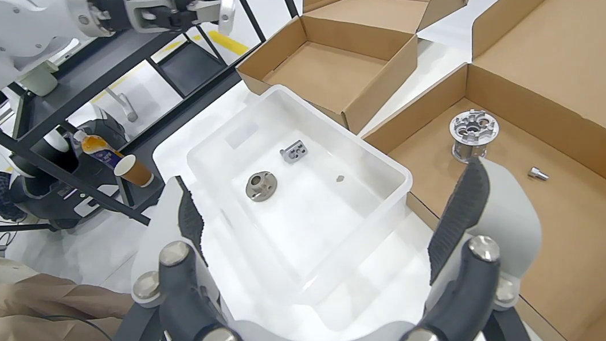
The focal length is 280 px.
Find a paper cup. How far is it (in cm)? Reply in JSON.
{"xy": [128, 168], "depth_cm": 83.5}
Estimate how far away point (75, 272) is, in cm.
129.0
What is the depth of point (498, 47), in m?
0.399
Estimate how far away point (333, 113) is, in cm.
43.8
